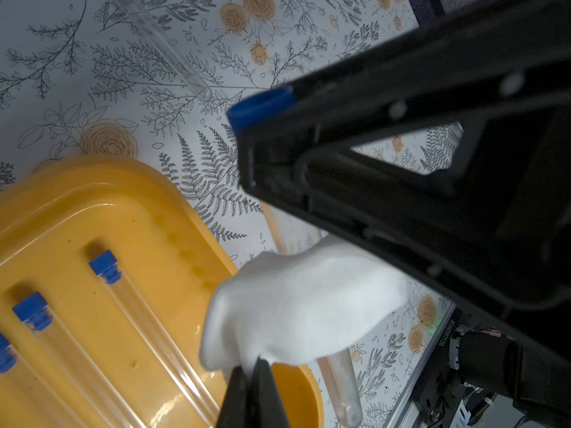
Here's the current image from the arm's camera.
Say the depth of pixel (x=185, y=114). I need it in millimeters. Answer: Around 236mm
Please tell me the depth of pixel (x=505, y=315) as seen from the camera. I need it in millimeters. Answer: Around 64mm
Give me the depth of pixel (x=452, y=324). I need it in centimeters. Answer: Around 42.7cm
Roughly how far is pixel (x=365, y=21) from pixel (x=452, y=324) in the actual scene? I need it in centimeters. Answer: Around 40.2cm
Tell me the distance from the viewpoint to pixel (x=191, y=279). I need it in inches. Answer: Around 8.6in
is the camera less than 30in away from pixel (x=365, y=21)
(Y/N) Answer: Y
